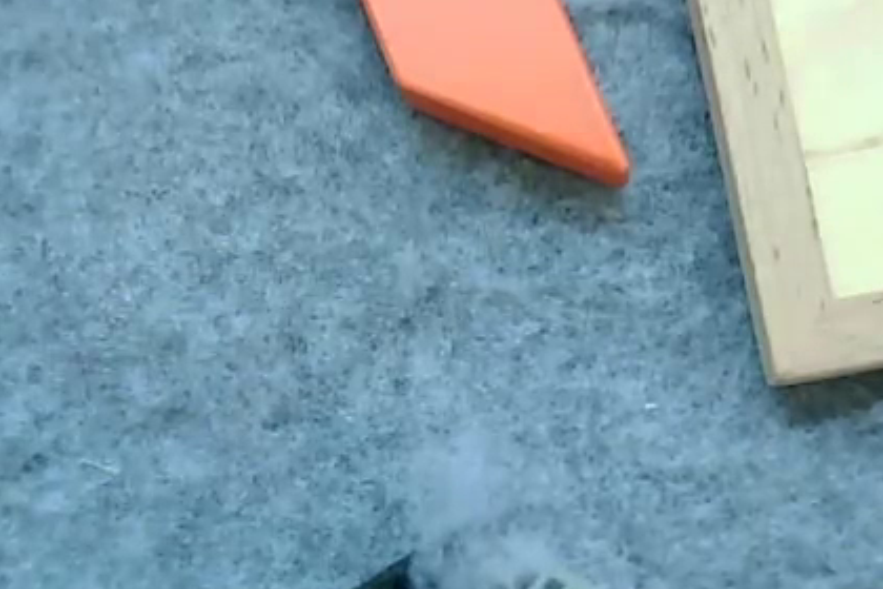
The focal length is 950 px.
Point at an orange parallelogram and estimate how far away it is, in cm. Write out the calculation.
Pixel: (474, 28)
Endpoints: (392, 75), (561, 4)
Size in the image = √((561 - 392)² + (75 - 4)²) = 183 px
Real size ≈ 2.4 cm
Distance from the camera = focal length × real size / size in the image = 950 × 2.4 / 183 = 12.5 cm
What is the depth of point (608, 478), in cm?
13.0
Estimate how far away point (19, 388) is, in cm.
14.1
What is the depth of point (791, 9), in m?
0.131
